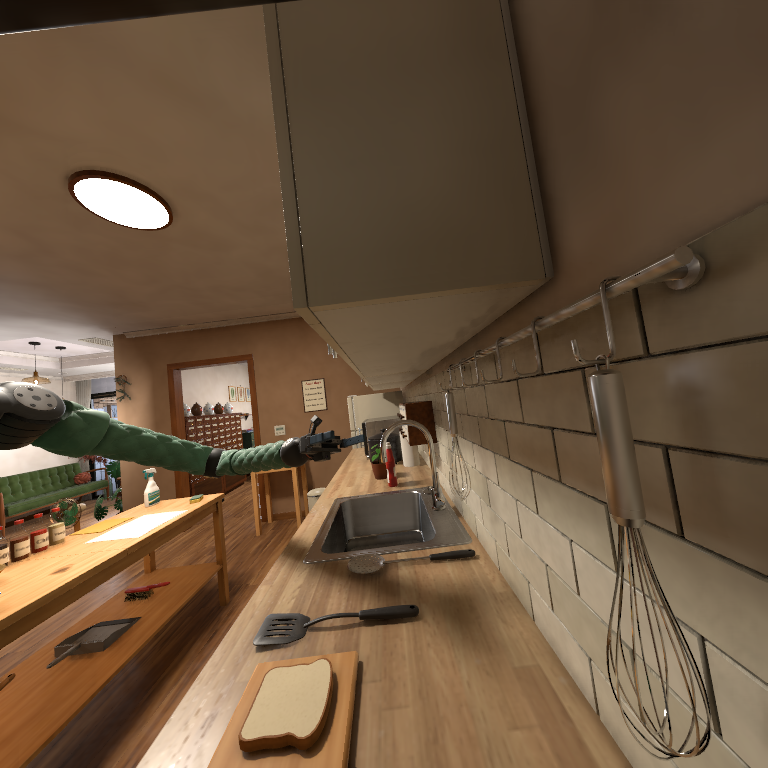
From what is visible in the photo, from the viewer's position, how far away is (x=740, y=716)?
0.192 metres

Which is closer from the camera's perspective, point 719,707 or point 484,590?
point 719,707

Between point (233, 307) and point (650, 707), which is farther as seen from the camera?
point (233, 307)

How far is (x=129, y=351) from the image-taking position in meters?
3.652

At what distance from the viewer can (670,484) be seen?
0.730 ft

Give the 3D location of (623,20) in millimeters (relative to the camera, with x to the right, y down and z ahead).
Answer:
(195, -296, 220)

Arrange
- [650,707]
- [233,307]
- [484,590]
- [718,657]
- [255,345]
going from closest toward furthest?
[718,657], [650,707], [484,590], [233,307], [255,345]

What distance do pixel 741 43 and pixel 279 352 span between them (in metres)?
3.855

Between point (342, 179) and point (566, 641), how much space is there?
724mm

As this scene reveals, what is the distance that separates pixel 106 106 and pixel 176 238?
35.65 inches

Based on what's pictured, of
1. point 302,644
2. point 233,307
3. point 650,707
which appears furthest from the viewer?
point 233,307

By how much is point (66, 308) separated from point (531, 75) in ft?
13.914

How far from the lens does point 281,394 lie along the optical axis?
3609mm

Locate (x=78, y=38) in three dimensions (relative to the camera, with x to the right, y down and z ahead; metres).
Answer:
(-1.037, -1.173, 0.916)

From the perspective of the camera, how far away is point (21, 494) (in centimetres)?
468.9

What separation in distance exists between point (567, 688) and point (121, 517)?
8.224ft

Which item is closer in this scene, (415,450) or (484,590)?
(484,590)

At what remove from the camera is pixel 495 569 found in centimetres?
66.4

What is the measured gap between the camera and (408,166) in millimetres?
347

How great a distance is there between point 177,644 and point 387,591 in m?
2.038

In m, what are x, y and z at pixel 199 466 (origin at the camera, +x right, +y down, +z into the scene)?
(-0.679, 0.303, 0.992)

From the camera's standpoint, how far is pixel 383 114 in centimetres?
35.2

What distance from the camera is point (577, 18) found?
261 millimetres
